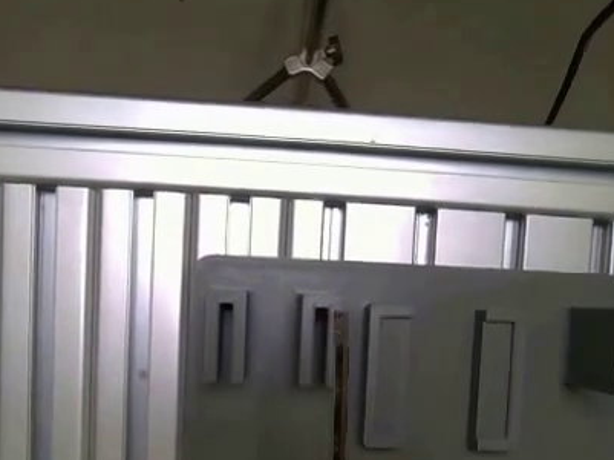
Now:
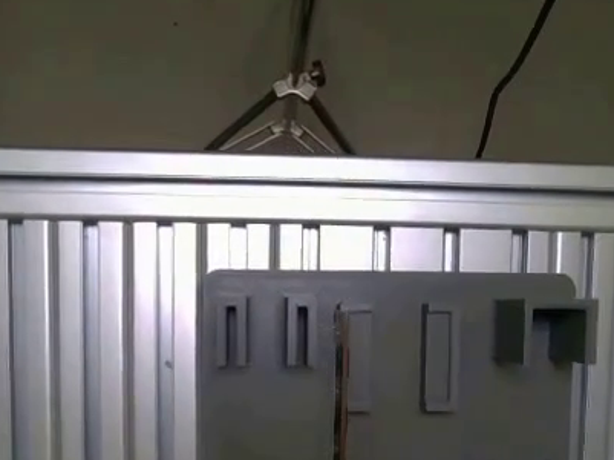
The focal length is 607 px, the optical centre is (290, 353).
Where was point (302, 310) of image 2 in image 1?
[321, 312]
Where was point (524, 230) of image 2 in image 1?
[608, 220]
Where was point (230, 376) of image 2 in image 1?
[222, 394]
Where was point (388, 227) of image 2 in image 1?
[433, 209]
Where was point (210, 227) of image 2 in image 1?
[203, 200]
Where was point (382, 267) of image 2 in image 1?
[423, 260]
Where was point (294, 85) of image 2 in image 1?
[308, 62]
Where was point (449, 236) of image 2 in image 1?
[510, 225]
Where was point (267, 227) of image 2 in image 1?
[277, 203]
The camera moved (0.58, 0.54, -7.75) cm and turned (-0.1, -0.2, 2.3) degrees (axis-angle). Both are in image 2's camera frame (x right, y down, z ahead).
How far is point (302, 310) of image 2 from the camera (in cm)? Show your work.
Match in image 1: (321, 312)
Lens distortion: small
Without the rotation = (321, 312) rotated by (0.1, 0.2, -2.3) degrees = (321, 310)
Disparity in x = 321 - 302 = 19 px
Pixels from centre = 321 - 290 = 31 px
Depth = (focal length * move right - pixels from centre * move ahead) / disparity = (607 * 0.58 - 31 * (-7.75)) / 19 = (352.06 - (-240.25)) / 19 = 592.31 / 19 = 31.2 cm
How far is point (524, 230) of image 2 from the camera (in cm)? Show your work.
Match in image 1: (608, 220)
Lens distortion: small
Without the rotation = (608, 220) rotated by (0.1, 0.2, -2.3) degrees = (605, 206)
Disparity in x = 605 - 524 = 81 px
Pixels from centre = 605 - 290 = 315 px
Depth = (focal length * move right - pixels from centre * move ahead) / disparity = (607 * 0.58 - 315 * (-7.75)) / 81 = (352.06 - (-2441.25)) / 81 = 2793.31 / 81 = 34.5 cm
